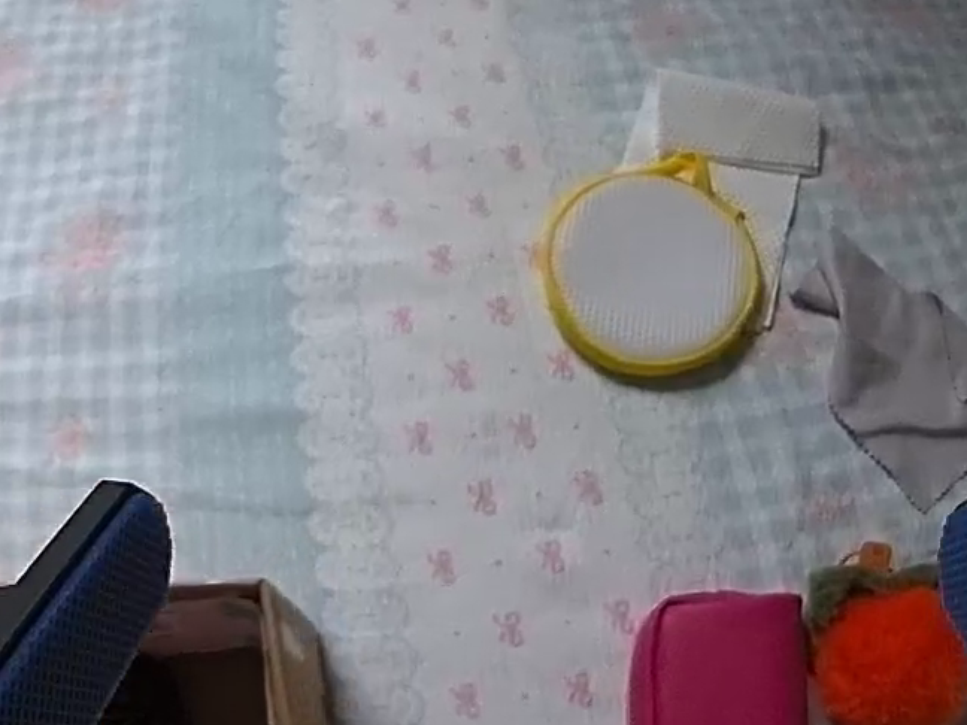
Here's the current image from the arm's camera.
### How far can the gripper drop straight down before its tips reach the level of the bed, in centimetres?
27.4 centimetres

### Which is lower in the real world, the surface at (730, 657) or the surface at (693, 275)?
the surface at (693, 275)

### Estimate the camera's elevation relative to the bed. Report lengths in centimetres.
40.4 centimetres

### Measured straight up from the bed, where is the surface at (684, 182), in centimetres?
1.8 centimetres

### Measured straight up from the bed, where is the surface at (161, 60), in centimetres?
0.0 centimetres

